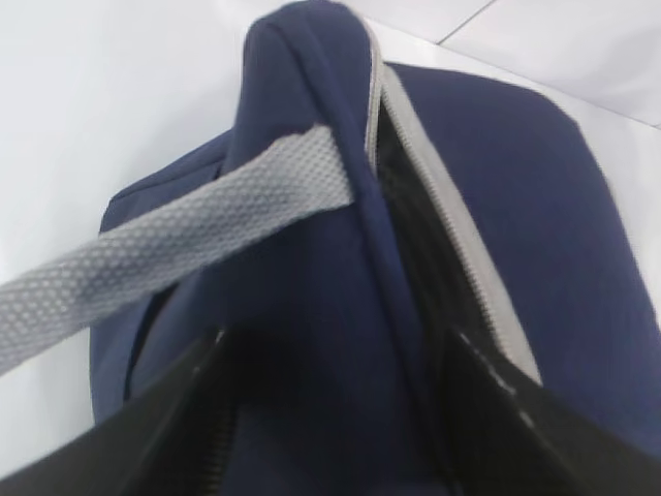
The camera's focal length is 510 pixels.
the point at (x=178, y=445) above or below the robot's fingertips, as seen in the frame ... below
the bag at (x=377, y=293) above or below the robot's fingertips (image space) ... above
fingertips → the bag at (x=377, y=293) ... 2.7 cm
